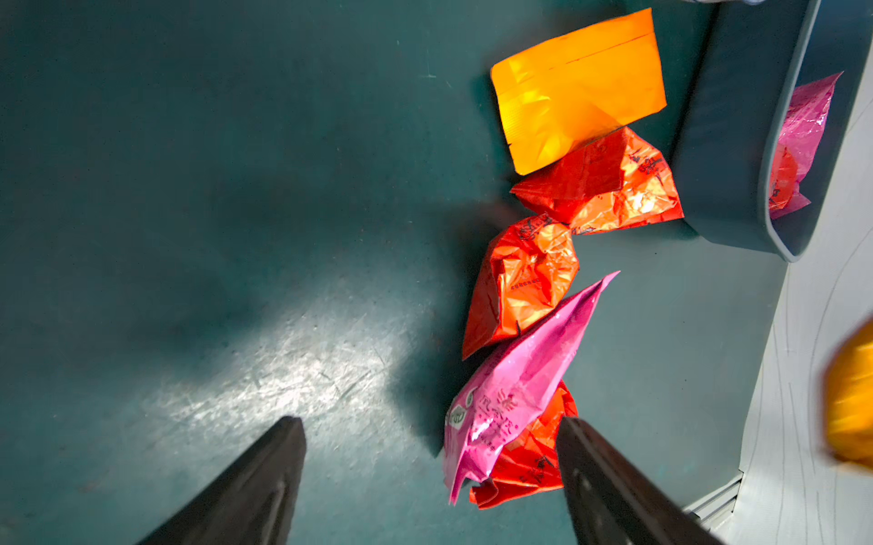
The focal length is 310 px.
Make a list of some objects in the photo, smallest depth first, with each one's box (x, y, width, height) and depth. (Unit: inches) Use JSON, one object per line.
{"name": "orange foil packet", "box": [511, 127, 173, 107], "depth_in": 5.7}
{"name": "pink foil packet", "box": [443, 272, 175, 233], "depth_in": 6.0}
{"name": "orange foil packet", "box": [462, 214, 117, 145], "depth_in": 6.1}
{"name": "yellow blurred object", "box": [491, 9, 176, 166], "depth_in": 6.4}
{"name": "orange foil packet", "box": [470, 381, 108, 129], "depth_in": 6.7}
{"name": "dark gray plastic bin", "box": [672, 0, 201, 262], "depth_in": 8.6}

